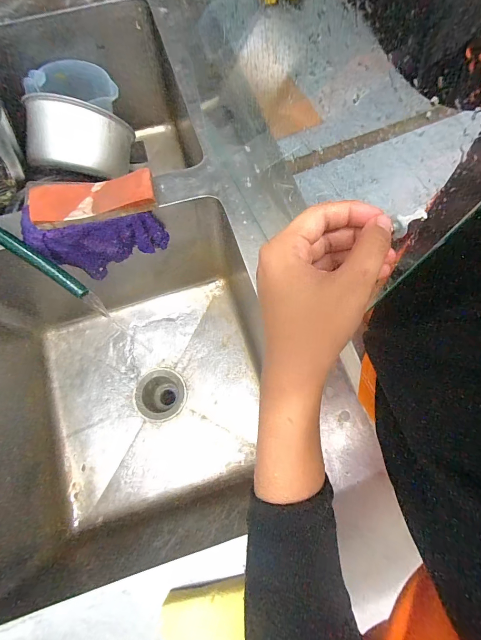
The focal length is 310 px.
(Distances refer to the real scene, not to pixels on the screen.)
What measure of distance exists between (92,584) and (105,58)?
93.2cm

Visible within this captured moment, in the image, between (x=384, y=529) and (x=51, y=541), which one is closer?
(x=384, y=529)

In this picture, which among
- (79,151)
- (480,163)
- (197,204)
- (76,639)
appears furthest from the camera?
(79,151)

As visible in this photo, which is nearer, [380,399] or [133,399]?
[380,399]

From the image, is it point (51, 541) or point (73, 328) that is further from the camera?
point (73, 328)

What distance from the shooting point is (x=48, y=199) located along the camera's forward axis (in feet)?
1.413

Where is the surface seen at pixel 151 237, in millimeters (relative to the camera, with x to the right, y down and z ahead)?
(-148, -139, 520)

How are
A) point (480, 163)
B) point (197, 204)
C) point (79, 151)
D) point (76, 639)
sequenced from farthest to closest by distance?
point (79, 151), point (197, 204), point (76, 639), point (480, 163)

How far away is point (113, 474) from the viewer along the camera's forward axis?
2.014 feet

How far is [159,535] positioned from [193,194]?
19.48 inches

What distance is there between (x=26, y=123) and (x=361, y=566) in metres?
0.916

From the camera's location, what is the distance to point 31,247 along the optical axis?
443 millimetres

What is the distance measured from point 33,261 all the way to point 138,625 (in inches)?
18.15

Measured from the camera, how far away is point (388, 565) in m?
0.350

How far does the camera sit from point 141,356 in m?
0.686

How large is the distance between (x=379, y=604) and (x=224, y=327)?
0.505 meters

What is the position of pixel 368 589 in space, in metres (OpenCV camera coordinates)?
(0.135, 0.284, 0.327)

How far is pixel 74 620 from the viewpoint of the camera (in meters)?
0.319

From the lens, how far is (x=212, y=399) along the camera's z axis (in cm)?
67.0

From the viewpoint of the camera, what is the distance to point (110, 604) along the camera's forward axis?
324 mm

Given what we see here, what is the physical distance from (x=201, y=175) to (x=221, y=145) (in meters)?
0.064

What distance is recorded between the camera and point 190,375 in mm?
681

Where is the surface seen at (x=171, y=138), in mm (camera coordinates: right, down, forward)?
(-184, -484, 830)
